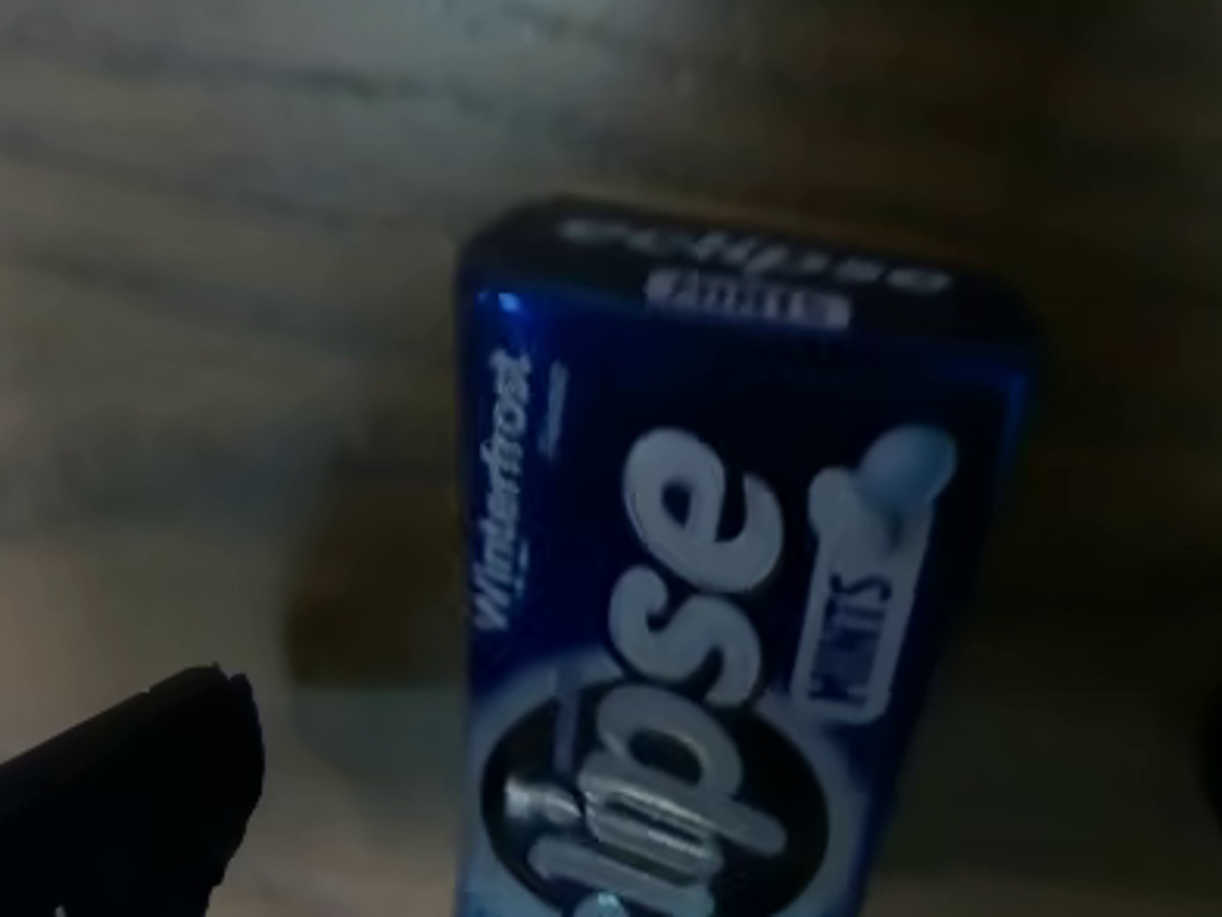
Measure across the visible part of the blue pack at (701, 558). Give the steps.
True span ~ 3.8 cm
Endpoints: (469, 558), (974, 558)
Span in pixels = 974 - 469 = 505 px
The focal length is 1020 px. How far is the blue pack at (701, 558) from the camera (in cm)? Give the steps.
Depth = focal length * true span / span in pixels = 1020 * 3.8 / 505 = 7.7 cm
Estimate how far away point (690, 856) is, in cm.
8.5
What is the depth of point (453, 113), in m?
0.082
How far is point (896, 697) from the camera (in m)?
0.079
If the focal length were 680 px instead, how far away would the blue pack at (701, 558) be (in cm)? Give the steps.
Depth = focal length * true span / span in pixels = 680 * 3.8 / 505 = 5.1 cm
